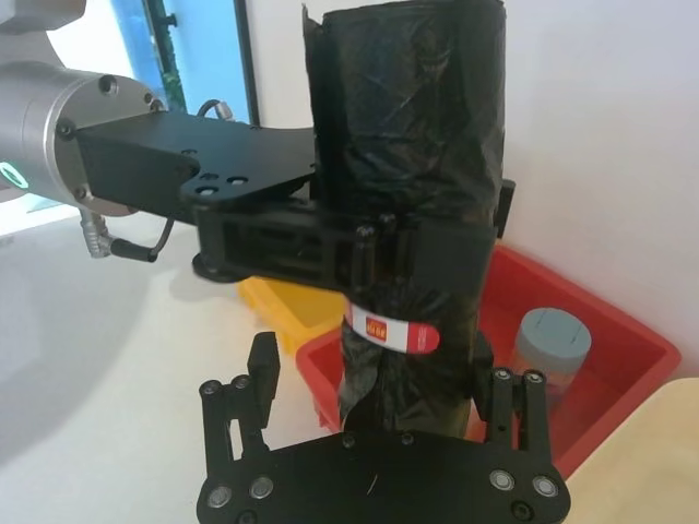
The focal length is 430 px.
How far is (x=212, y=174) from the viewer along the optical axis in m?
0.116

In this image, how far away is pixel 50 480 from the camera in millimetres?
321

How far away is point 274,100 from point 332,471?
78.6cm

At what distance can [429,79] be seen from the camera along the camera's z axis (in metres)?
0.093

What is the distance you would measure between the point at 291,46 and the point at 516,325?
0.544 meters

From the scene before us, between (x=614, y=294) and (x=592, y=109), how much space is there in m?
0.154

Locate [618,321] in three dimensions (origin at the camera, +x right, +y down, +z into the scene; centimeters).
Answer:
(21.4, 4.8, 34.2)

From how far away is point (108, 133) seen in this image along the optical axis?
14.7 centimetres

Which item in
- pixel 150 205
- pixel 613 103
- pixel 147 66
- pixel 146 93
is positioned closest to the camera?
pixel 150 205

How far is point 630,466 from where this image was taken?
310 mm

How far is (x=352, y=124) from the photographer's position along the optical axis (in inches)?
4.05

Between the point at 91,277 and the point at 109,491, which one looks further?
the point at 91,277

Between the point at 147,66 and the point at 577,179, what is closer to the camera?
the point at 577,179

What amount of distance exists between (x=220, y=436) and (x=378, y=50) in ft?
0.375

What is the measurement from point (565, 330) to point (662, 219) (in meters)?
0.109

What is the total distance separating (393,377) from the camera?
13.5 cm

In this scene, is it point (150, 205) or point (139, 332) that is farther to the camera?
point (139, 332)

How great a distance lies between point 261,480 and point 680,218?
33.8cm

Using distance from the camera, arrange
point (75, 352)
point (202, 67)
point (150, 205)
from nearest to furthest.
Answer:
point (150, 205), point (75, 352), point (202, 67)

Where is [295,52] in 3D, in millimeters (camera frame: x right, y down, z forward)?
(-89, -329, 672)

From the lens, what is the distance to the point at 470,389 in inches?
6.23

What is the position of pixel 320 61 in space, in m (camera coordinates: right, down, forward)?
(-0.007, -0.047, 0.101)

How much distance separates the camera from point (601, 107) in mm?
319
